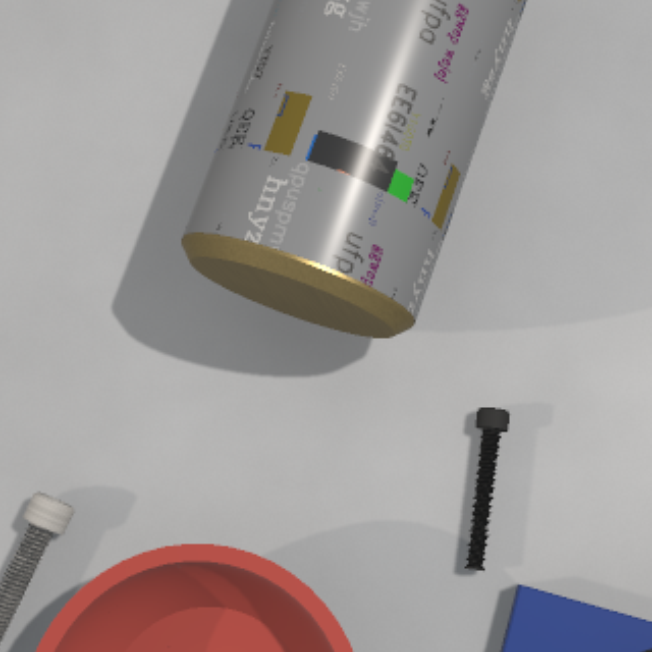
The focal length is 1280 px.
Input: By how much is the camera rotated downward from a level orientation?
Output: 78°
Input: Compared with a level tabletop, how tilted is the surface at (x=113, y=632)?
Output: 54°
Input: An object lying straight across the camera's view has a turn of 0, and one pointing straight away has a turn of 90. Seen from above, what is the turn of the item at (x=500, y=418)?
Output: 82°
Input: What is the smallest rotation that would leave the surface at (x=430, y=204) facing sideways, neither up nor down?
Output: 30°
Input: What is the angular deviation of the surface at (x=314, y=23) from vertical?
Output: 65°
